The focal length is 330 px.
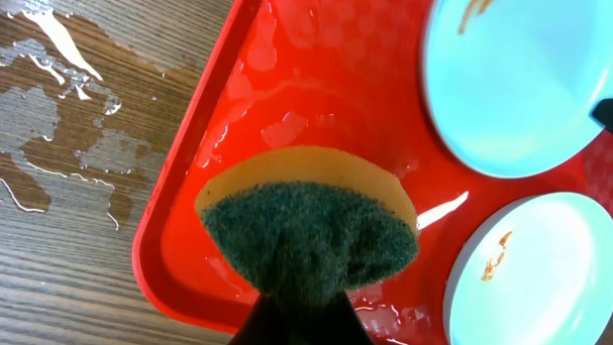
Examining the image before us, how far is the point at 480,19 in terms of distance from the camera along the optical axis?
22.4 cm

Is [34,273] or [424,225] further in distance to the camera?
[424,225]

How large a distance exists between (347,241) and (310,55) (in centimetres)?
16.8

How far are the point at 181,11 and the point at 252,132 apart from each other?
0.264ft

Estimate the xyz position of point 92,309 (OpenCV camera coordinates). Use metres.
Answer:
(-0.132, 0.085, 0.201)

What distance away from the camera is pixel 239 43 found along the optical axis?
0.637 ft

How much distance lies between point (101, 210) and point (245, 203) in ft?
0.55

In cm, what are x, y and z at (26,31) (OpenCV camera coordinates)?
(-14.6, -7.4, 16.9)

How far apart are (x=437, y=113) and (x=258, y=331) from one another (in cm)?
20.6

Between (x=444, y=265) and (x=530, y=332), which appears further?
(x=530, y=332)

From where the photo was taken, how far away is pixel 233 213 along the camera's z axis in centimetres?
6.9

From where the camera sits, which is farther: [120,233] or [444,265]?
[444,265]

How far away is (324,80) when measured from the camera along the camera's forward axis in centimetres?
21.4

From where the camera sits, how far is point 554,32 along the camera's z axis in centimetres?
24.4

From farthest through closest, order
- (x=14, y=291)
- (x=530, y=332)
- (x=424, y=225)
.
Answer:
(x=530, y=332) > (x=424, y=225) > (x=14, y=291)

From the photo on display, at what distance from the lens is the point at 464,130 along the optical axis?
0.794 ft

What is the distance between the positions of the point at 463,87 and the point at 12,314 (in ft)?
1.06

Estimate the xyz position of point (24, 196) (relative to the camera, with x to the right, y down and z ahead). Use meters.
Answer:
(-0.157, 0.013, 0.181)

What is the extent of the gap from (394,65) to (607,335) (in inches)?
14.61

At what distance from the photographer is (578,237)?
11.76 inches

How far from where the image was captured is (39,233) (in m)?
0.19

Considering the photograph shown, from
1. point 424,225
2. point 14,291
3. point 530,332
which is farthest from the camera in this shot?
point 530,332

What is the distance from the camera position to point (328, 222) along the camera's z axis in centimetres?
6.6
